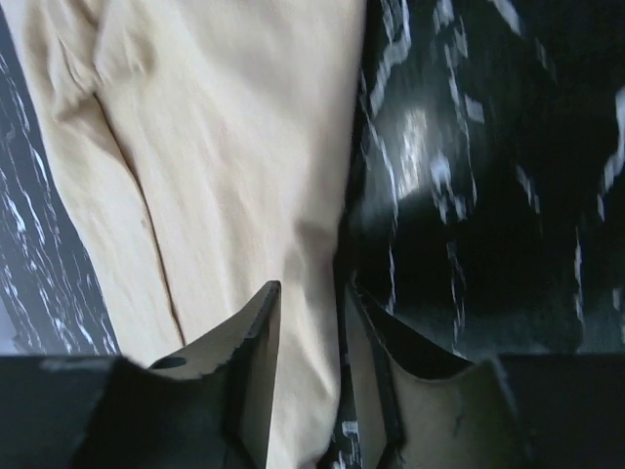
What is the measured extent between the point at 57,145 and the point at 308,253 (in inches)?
7.69

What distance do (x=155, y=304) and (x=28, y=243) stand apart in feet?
0.799

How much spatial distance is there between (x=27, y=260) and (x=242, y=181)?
1.289ft

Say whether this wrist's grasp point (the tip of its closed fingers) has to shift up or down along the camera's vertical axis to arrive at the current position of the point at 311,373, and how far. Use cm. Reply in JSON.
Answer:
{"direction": "down", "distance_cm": 4.4}

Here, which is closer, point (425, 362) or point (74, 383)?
point (74, 383)

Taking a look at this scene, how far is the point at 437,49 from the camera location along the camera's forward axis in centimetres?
10.2

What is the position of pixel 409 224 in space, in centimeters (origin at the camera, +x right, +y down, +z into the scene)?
(3.1, -0.5, 12.6)

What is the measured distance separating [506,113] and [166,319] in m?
0.234

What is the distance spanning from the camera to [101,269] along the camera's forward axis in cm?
28.3

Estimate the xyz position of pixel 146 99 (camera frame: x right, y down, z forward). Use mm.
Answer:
(-86, -71, 193)

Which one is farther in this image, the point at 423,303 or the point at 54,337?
the point at 54,337

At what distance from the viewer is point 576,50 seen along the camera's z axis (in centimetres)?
8.5

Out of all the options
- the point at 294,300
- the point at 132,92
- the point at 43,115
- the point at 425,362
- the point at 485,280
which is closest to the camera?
the point at 425,362

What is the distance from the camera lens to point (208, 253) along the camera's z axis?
0.197m

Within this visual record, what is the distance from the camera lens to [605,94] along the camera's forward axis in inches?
3.35

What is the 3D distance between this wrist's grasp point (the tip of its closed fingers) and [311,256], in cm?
1.6

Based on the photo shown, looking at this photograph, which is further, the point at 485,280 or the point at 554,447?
the point at 485,280

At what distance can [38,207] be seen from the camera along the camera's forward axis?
1.112 feet

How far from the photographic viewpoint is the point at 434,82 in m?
0.106

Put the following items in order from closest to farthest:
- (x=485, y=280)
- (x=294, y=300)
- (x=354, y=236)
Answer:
(x=485, y=280) → (x=354, y=236) → (x=294, y=300)

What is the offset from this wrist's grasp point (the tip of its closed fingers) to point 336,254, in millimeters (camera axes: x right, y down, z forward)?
(10, -13, 8)

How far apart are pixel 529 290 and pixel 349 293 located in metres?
0.055

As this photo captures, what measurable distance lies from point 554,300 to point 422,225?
0.043 m

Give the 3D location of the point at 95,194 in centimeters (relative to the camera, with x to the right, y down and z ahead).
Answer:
(-14.6, -2.9, 25.0)

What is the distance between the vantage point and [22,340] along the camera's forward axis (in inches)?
25.16

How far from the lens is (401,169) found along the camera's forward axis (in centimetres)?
12.1

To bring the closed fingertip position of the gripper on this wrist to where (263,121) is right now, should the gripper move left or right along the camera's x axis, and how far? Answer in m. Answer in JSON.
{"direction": "left", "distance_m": 0.019}
